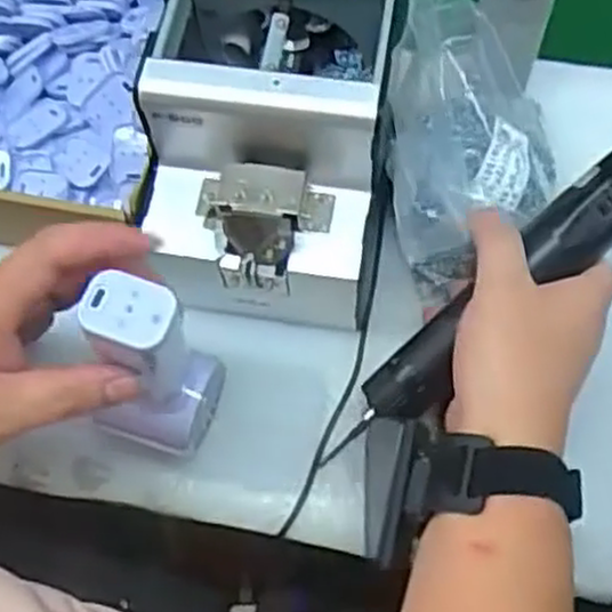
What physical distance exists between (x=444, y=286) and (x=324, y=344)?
80mm

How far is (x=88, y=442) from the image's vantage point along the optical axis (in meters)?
0.50

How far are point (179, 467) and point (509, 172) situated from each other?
0.25m

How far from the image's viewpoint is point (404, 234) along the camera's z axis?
45.3cm

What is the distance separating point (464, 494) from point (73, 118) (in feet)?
1.14

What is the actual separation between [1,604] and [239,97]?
0.26 meters

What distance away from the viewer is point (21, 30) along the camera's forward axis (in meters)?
0.58

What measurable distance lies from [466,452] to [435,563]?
48 mm

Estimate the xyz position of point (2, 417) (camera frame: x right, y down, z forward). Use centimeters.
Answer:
(-13.2, 4.8, 39.0)

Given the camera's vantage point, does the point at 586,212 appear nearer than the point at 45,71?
Yes

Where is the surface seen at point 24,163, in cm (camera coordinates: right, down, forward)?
(-17.8, -9.0, 54.9)

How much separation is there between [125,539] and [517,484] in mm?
334

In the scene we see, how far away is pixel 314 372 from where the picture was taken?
51.9 centimetres

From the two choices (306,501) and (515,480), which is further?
(306,501)

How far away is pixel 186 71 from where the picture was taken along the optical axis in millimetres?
429

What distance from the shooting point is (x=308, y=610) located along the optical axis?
1.923 ft

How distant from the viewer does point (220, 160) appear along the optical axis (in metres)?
0.47

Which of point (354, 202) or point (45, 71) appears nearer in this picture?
point (354, 202)

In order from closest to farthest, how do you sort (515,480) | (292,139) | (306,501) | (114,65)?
(515,480) < (292,139) < (306,501) < (114,65)

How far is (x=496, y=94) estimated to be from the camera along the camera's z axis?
55.5cm

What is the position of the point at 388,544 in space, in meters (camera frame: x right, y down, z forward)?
(0.039, 0.112, 0.427)

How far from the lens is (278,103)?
42.7cm

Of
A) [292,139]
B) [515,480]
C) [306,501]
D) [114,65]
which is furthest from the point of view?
[114,65]
